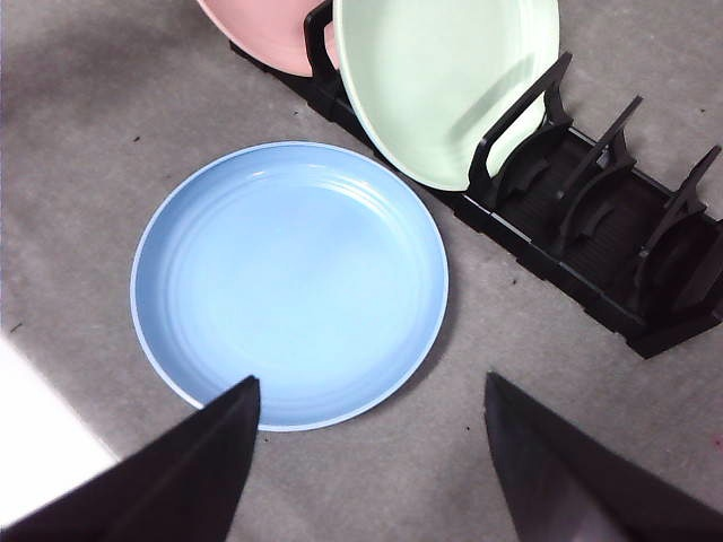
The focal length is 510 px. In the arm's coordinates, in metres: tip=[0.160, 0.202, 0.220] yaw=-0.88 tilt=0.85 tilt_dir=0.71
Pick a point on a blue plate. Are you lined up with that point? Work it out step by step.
Blue plate: at (288, 283)
Where the gripper would land if lowered straight down: (374, 477)
Error right in the picture ~ -0.058 m
Error up in the picture ~ 0.119 m
Picture right, in the arm's axes = (cos(yaw), sin(yaw)) = (cos(-0.88), sin(-0.88)) = (0.637, -0.771)
Picture up, in the arm's axes = (-sin(yaw), cos(yaw)) = (0.771, 0.637)
Move = error right * picture right + error up * picture up = -0.058 * (0.637, -0.771) + 0.119 * (0.771, 0.637) = (0.055, 0.121) m
New position = tip + move = (0.160, 0.202) + (0.055, 0.121) = (0.215, 0.323) m
Distance to move = sqrt(0.055**2 + 0.121**2) = 0.133 m
Lined up (within 0.02 m)? 0.133 >= 0.02, so no
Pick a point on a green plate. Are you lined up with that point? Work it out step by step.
Green plate: at (441, 79)
Where the gripper would land if lowered straight down: (374, 477)
Error right in the picture ~ 0.046 m
Error up in the picture ~ 0.254 m
Picture right, in the arm's axes = (cos(yaw), sin(yaw)) = (cos(-0.88), sin(-0.88)) = (0.637, -0.771)
Picture up, in the arm's axes = (-sin(yaw), cos(yaw)) = (0.771, 0.637)
Move = error right * picture right + error up * picture up = 0.046 * (0.637, -0.771) + 0.254 * (0.771, 0.637) = (0.225, 0.126) m
New position = tip + move = (0.160, 0.202) + (0.225, 0.126) = (0.385, 0.328) m
Distance to move = sqrt(0.225**2 + 0.126**2) = 0.258 m
Lined up (within 0.02 m)? 0.258 >= 0.02, so no
